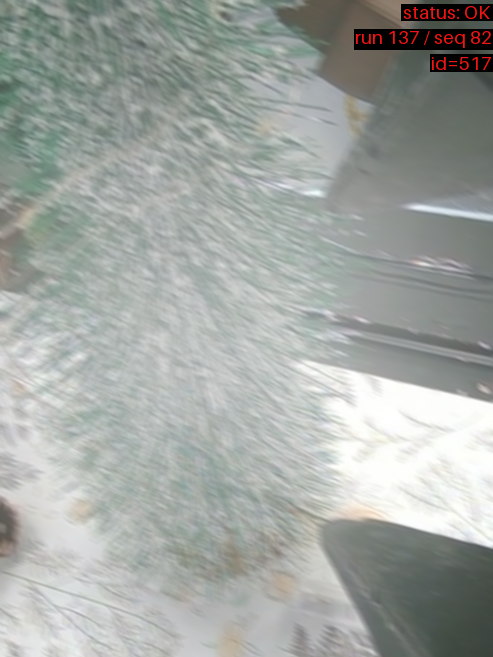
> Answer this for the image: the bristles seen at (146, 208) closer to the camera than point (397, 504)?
yep
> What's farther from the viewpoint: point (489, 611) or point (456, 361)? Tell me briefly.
Point (456, 361) is the farther one.
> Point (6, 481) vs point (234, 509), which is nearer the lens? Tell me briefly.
point (234, 509)
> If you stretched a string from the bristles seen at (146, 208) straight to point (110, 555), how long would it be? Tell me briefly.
Roughly 11.6 inches.
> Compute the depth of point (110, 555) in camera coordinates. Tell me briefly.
It's 14.7 inches away.
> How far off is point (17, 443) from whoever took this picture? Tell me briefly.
The depth is 17.2 inches.
